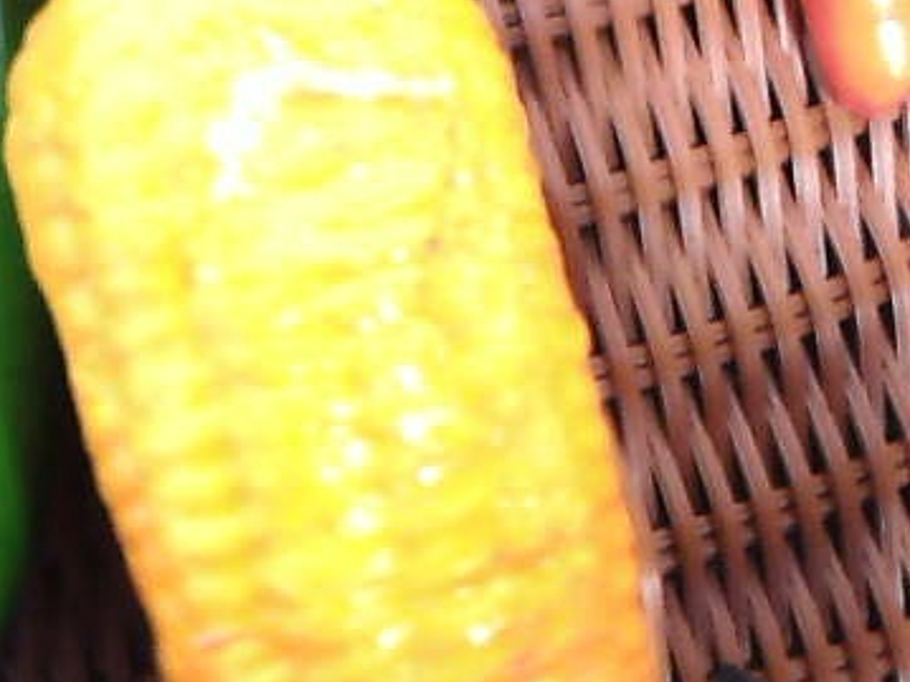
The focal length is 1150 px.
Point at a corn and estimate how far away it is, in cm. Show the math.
Location: (356, 505)
Endpoints: (124, 552), (603, 411)
Size in pixels = √((603 - 124)² + (552 - 411)²) = 499 px
True size ≈ 4.5 cm
Distance = focal length × true size / size in pixels = 1150 × 4.5 / 499 = 10.4 cm
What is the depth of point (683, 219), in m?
0.146
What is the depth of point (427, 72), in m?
0.096
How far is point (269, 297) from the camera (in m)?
0.094
